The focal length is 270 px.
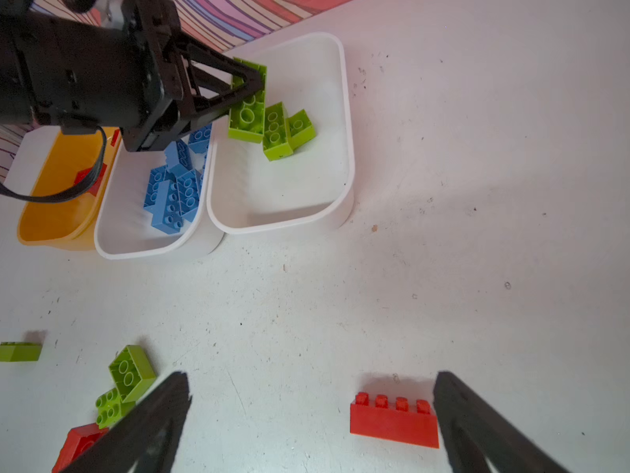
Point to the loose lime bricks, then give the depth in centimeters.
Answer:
(124, 388), 29.6 centimeters

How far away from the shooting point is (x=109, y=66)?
0.160 meters

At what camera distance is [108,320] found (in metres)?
0.358

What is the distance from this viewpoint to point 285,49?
1.121 feet

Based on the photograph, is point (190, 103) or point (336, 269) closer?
point (190, 103)

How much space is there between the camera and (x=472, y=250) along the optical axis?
0.255 metres

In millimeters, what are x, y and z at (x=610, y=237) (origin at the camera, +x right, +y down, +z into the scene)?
(246, 0, 228)

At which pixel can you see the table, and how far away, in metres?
(497, 184), 0.269 metres

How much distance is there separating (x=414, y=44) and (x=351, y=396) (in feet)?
1.344

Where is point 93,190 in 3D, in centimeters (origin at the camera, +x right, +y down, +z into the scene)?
(-38.2, -7.4, 44.6)

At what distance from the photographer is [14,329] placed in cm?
40.8

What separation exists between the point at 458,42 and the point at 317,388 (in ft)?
1.369

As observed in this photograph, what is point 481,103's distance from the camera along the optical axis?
0.304 meters

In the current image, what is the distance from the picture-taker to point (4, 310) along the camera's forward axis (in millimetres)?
432

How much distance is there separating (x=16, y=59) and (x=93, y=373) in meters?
0.350

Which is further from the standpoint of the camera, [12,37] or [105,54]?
[105,54]

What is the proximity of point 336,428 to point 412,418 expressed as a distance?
0.243 ft

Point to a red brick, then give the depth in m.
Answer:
(393, 421), 0.204 m

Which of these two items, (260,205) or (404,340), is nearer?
(404,340)

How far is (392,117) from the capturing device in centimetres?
33.1
